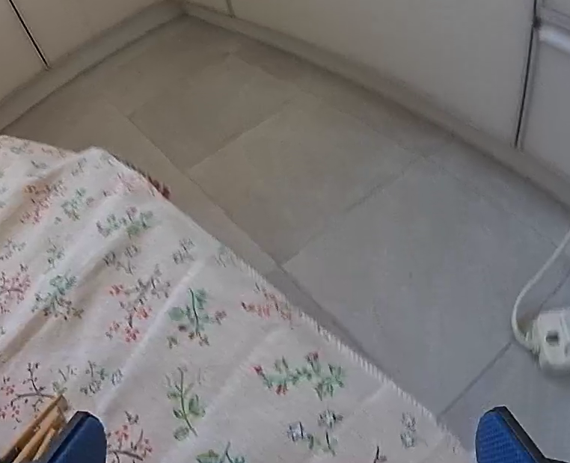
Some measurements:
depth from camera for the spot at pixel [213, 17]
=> About 116.4 cm.
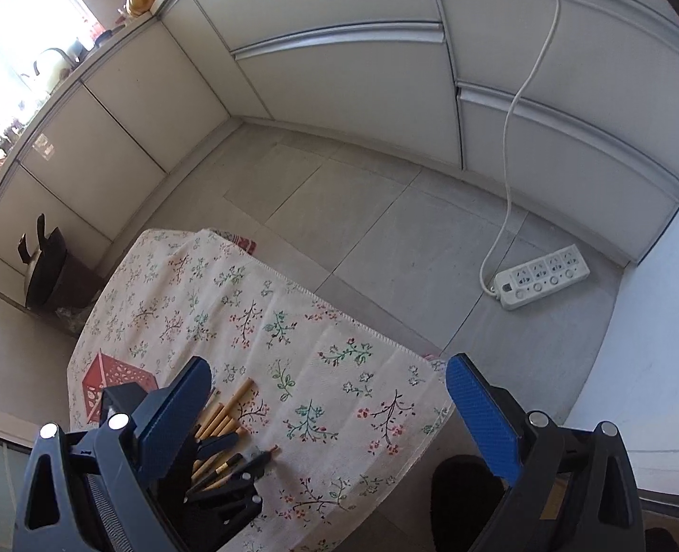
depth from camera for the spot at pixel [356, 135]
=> About 72.7 cm.
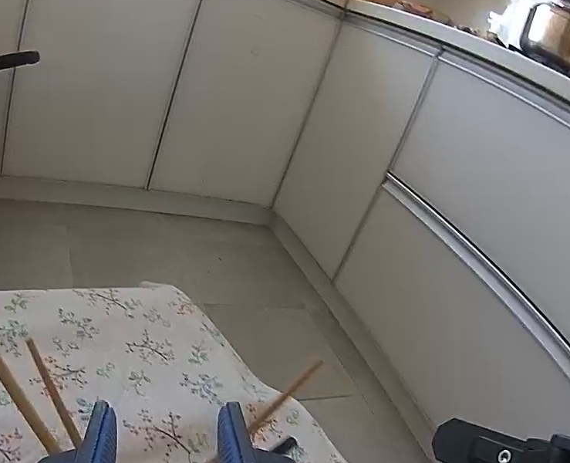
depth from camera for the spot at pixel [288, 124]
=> About 135.7 cm.
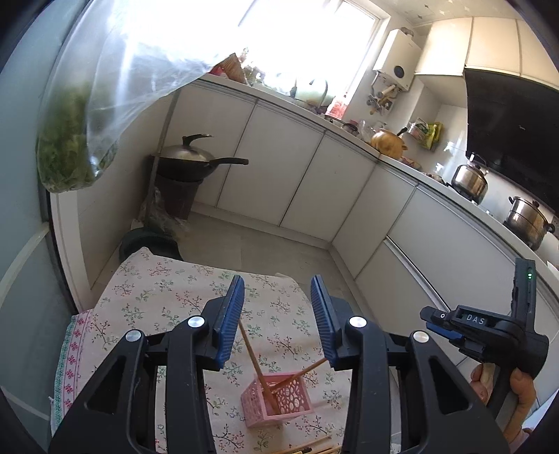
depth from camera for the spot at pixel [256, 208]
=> About 125.0 cm.
